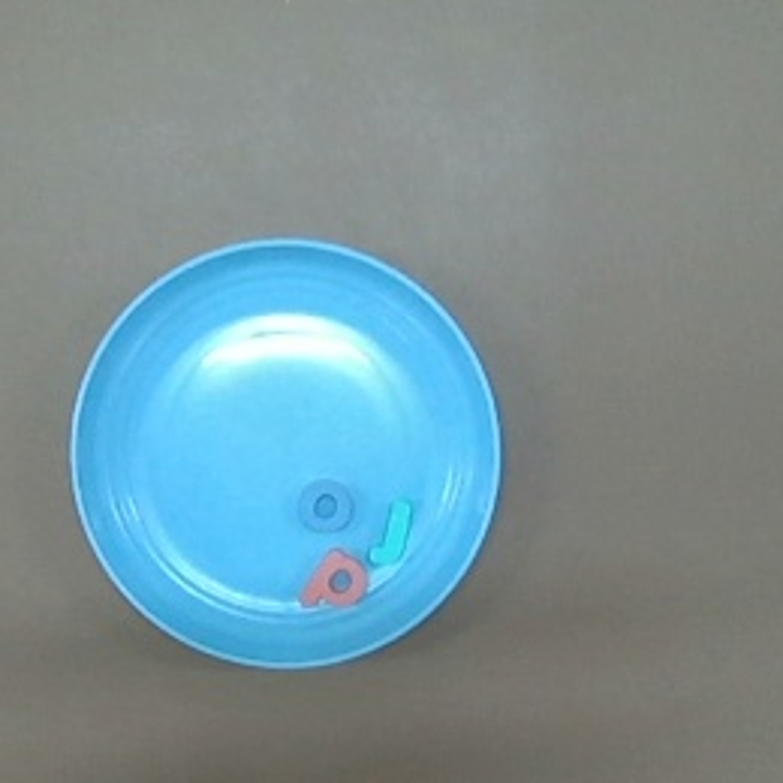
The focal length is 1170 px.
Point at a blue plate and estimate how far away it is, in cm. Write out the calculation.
Location: (284, 453)
Edges: (73, 454), (498, 454)
Span in pixels = 498 - 73 = 425 px
True span ≈ 19.6 cm
Depth = focal length × true span / span in pixels = 1170 × 19.6 / 425 = 54.0 cm
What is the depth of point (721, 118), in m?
0.529
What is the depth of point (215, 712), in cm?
58.4
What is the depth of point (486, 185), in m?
0.536
